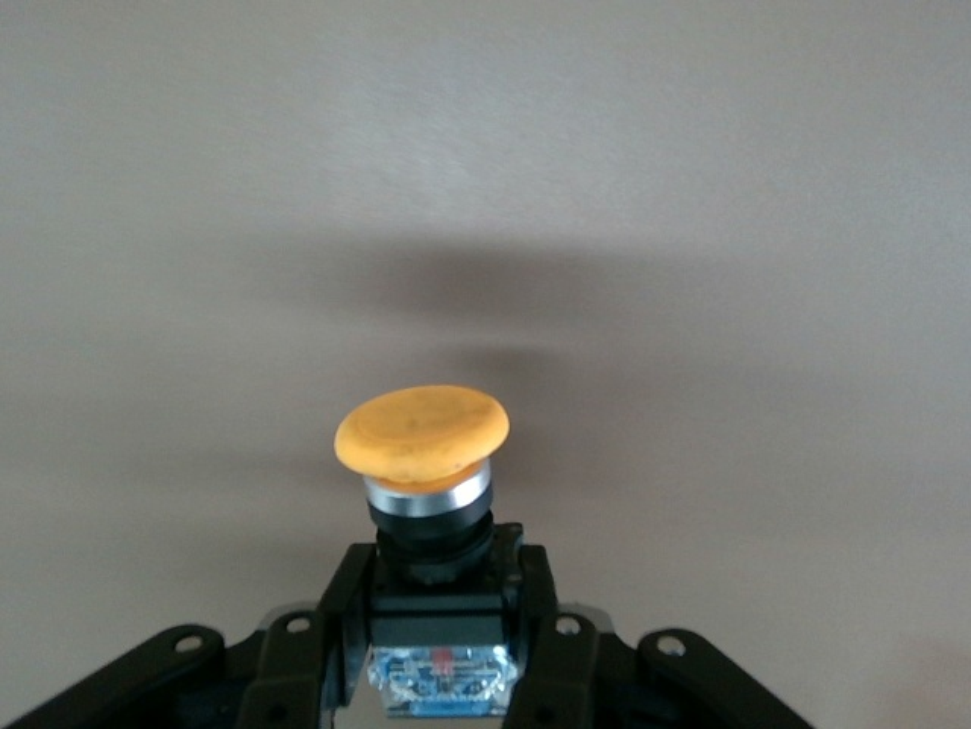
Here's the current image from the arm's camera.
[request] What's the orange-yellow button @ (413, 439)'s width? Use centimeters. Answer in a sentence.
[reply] Edge to edge, the orange-yellow button @ (413, 439) spans 4cm.
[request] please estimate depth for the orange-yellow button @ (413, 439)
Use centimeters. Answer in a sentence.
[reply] The orange-yellow button @ (413, 439) is at a depth of 13cm.
